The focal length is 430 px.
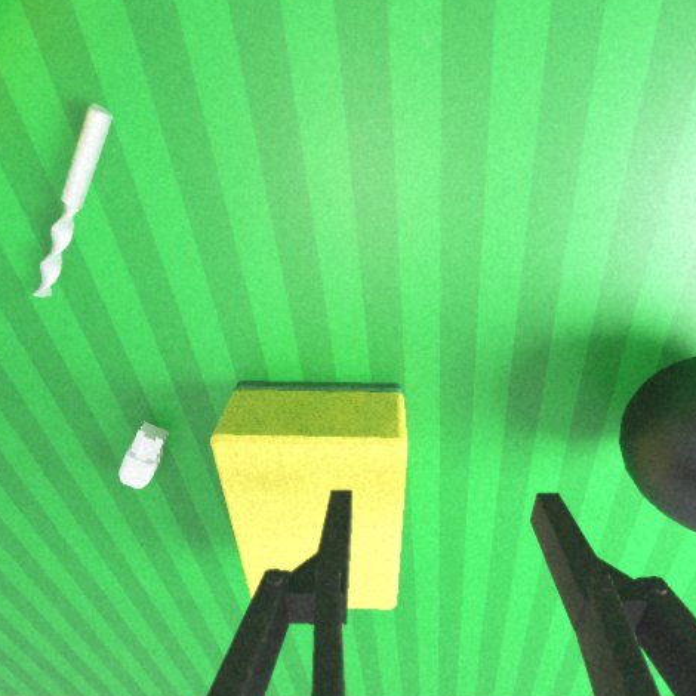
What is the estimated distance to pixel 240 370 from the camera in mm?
189

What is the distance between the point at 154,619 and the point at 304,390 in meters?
0.239

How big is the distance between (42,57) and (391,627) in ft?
1.110

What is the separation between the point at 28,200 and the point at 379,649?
1.099 feet

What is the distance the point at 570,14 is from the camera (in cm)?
12.3

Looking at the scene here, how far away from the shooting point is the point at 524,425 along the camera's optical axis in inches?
7.64

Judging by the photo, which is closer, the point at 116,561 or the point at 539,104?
the point at 539,104

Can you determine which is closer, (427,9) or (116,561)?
(427,9)

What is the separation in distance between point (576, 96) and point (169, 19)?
0.120 m

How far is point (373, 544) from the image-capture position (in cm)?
18.3

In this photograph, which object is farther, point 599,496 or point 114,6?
point 599,496

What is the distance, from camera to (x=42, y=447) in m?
0.219

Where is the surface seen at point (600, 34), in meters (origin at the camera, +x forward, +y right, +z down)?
(0.125, 0.071, -0.087)

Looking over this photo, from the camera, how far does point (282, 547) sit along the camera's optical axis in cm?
18.7

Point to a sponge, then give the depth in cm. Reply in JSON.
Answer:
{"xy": [296, 471], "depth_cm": 16.3}

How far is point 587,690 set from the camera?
31.9 centimetres

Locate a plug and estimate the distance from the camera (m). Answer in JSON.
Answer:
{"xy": [142, 456], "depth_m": 0.201}

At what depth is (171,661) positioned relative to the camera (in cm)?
32.9

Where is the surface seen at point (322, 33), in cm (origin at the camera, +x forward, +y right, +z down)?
(12.9, -0.7, -8.9)
